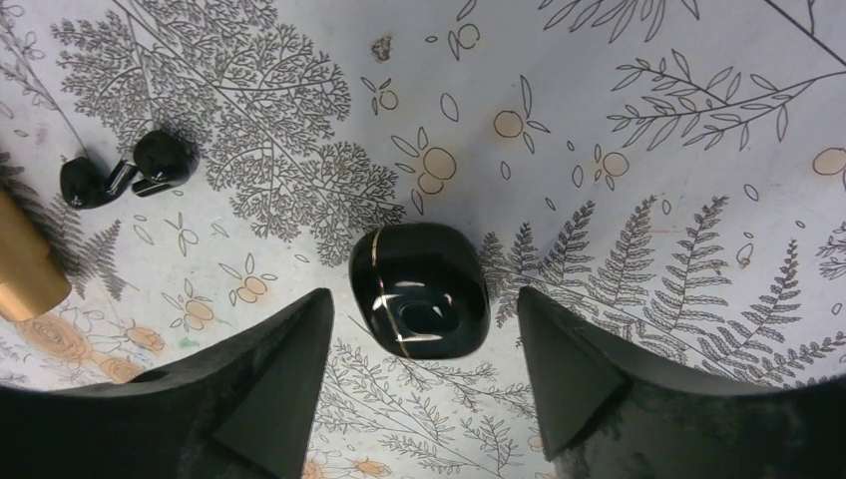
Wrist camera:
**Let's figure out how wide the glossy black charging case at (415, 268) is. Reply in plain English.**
To fit around the glossy black charging case at (415, 268), the fingers should spread 42 mm.

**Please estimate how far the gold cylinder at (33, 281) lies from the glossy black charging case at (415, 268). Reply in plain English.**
The distance from the gold cylinder at (33, 281) to the glossy black charging case at (415, 268) is 158 mm.

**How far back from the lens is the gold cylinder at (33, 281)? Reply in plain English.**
Relative to the camera, the gold cylinder at (33, 281) sits at a depth of 170 mm.

